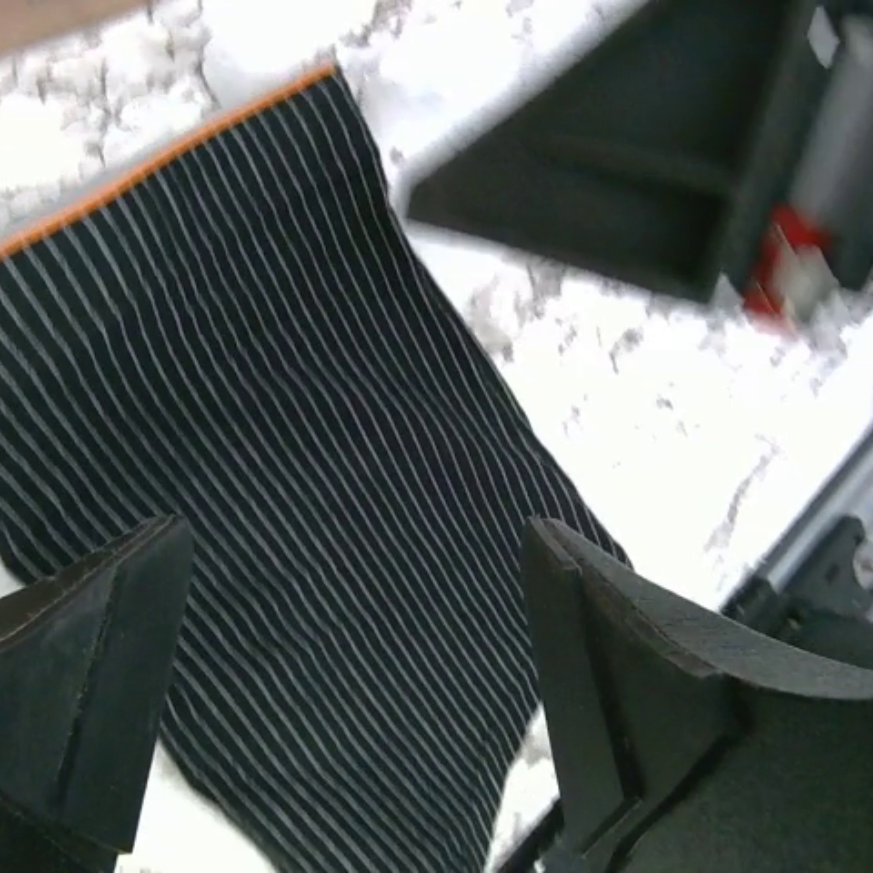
Laterally, the striped cloth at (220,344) lies away from the gripper tips by 4.4 cm to the left.
Only counting the approach direction, the striped cloth is forward of the fingertip plane by 8.3 cm.
